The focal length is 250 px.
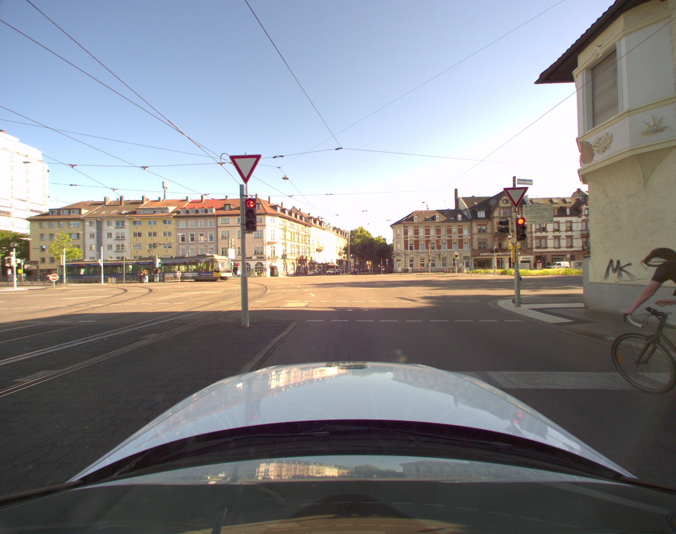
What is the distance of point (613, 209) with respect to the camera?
688 centimetres

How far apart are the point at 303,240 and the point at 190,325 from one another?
67.2 meters

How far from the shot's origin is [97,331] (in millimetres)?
5987

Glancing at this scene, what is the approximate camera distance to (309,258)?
7564 centimetres

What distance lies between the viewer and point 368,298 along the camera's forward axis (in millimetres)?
11762

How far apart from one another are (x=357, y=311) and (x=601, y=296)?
6.97 meters

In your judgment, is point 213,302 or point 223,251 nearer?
point 213,302

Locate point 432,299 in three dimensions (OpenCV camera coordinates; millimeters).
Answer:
(4031, 1496, 11393)

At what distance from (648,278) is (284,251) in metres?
58.3

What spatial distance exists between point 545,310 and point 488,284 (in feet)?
37.3

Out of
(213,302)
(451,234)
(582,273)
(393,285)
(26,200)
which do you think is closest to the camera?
(582,273)

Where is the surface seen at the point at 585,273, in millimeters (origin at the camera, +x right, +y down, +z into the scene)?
(7402, 234, 7705)

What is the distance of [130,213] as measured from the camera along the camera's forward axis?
59.0m

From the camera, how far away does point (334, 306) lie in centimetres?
931

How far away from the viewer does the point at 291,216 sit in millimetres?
69109

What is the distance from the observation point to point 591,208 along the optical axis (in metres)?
7.48

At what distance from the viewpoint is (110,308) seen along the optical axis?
32.2 ft

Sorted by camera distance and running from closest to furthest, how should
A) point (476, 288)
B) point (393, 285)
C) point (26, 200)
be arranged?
point (476, 288)
point (393, 285)
point (26, 200)

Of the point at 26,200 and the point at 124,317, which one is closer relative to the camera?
the point at 124,317

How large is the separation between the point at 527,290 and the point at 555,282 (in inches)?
275

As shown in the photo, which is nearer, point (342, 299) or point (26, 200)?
point (342, 299)

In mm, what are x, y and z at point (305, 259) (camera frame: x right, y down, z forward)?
(-10710, -1816, 73159)

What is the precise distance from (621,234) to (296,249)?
64.9m
